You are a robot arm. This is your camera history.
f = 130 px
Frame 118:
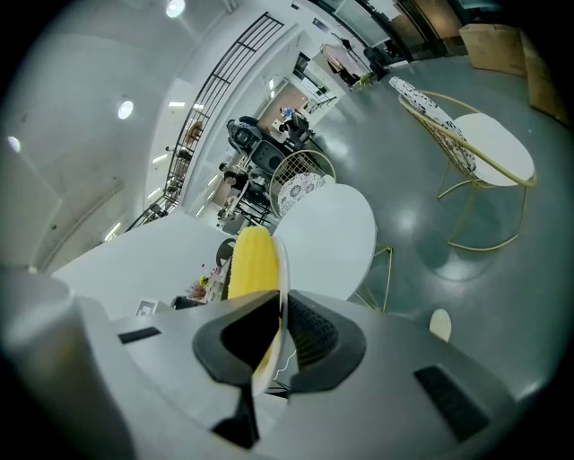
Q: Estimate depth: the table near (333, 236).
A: Approximately 365 millimeters
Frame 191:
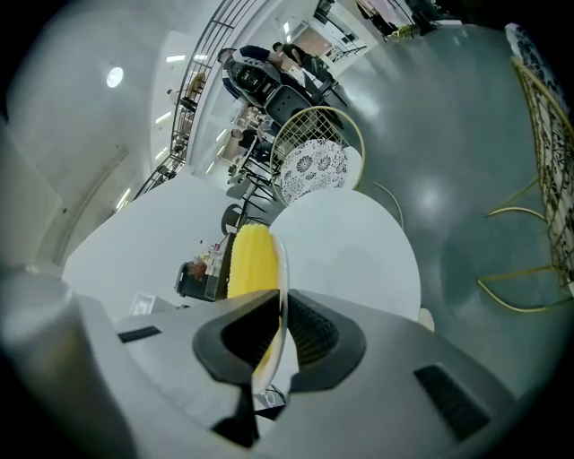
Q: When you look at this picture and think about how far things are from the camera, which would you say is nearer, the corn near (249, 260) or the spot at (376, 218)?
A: The corn near (249, 260)
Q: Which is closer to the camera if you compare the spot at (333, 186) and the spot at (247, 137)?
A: The spot at (333, 186)
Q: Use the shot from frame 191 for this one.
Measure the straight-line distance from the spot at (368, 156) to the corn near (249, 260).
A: Approximately 1306 millimeters
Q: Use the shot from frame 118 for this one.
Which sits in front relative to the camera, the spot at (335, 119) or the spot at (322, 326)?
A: The spot at (322, 326)
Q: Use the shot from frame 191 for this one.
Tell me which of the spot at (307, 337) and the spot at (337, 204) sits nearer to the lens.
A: The spot at (307, 337)
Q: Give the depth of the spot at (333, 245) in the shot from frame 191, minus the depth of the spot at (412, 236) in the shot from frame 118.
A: -392 millimeters
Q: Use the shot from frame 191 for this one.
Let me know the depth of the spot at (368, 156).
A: Approximately 995 millimeters
